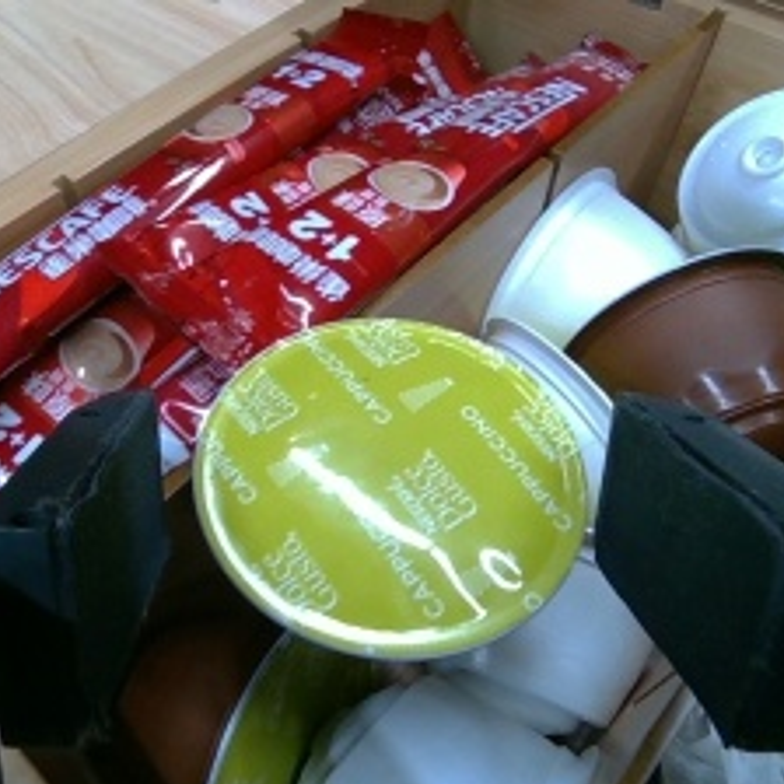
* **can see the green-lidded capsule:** Yes
